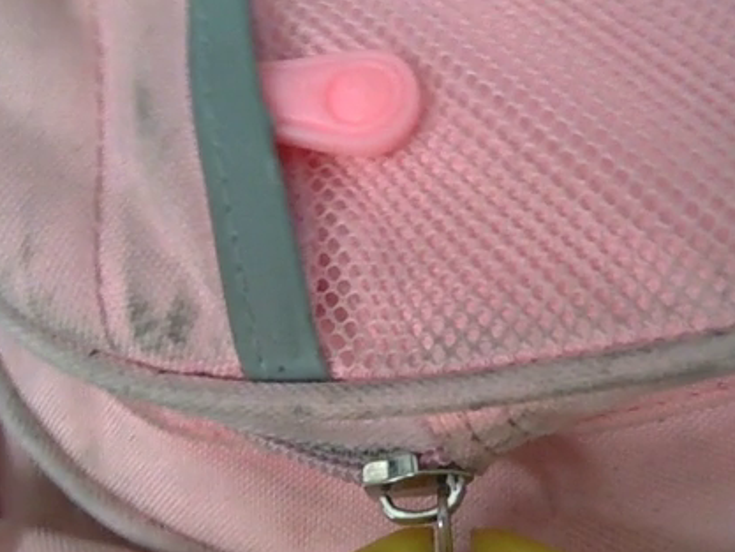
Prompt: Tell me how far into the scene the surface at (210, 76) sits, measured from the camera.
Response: 0.096 metres.

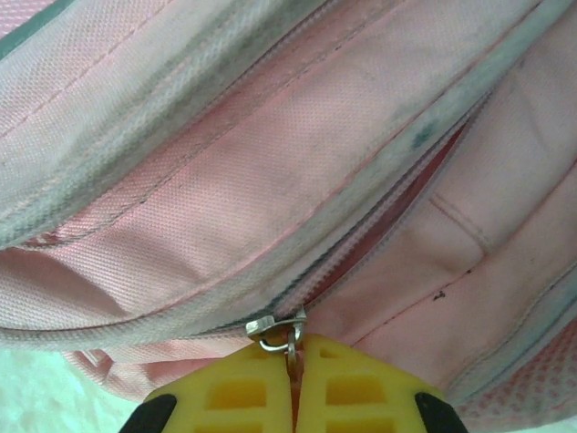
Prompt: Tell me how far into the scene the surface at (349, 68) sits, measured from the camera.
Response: 0.086 metres.

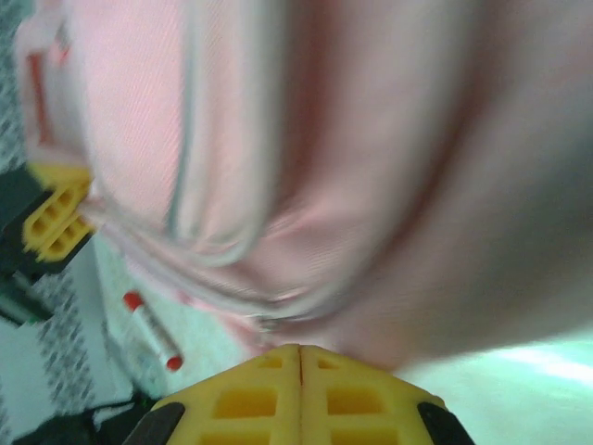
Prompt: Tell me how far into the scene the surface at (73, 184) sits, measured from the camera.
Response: 0.229 metres.

